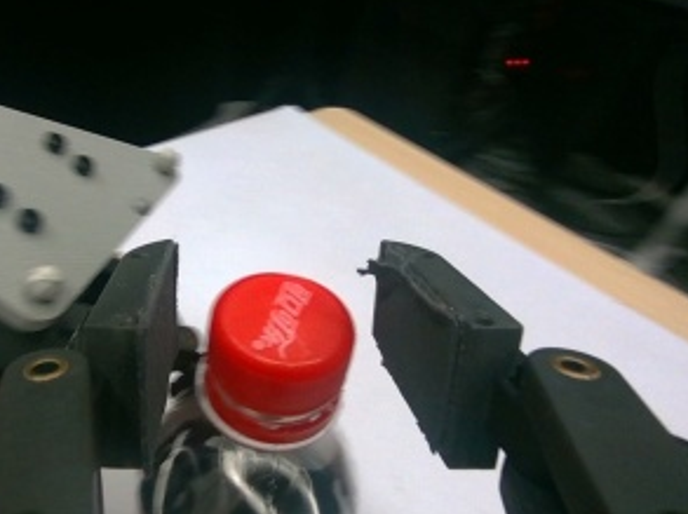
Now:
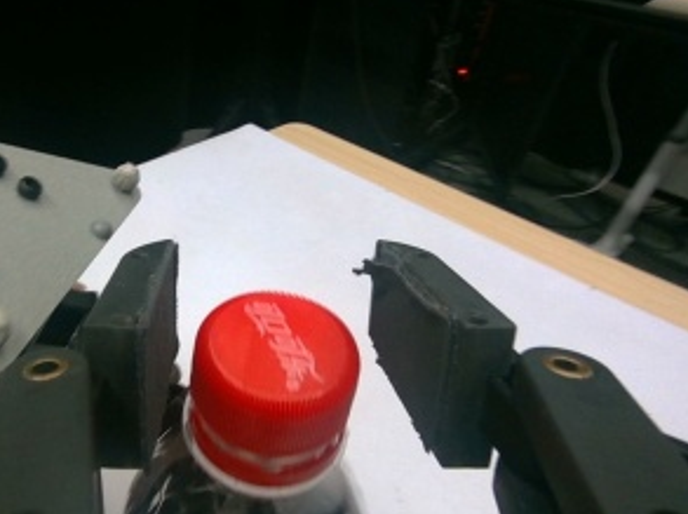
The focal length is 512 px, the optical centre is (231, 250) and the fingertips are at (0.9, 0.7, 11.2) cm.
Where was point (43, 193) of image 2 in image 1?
[94, 170]
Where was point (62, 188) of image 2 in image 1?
[110, 167]
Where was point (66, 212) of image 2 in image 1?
[113, 188]
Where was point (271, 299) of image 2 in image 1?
[283, 280]
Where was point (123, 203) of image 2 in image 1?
[162, 183]
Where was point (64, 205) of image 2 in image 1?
[111, 182]
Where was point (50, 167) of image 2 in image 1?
[101, 147]
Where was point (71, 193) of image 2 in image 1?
[118, 172]
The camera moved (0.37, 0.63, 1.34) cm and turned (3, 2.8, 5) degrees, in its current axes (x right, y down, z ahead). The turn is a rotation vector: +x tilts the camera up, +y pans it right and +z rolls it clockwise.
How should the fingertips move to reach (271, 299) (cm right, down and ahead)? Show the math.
Same point in image 1: (283, 280)
Lens distortion: small
With the camera's turn undone = (283, 280) rotated by (-3, -2.8, -5) degrees = (262, 303)
Disparity in x = 262 - 271 = -9 px, too small to triangulate
Estimated depth ≈ 8.9 cm
Right of the camera = (x - centre x) * depth / focal length = (271 - 231) * 8.9 / 512 = 0.7 cm
Down from the camera = (y - centre y) * depth / focal length = (299 - 250) * 8.9 / 512 = 0.9 cm
Offset = (right, down, depth) - fingertips = (0.7, 0.9, 8.9) - (0.9, 0.7, 11.2) = (-0.2, 0.2, -2.3) cm
Would the fingertips close on that exact spot? yes
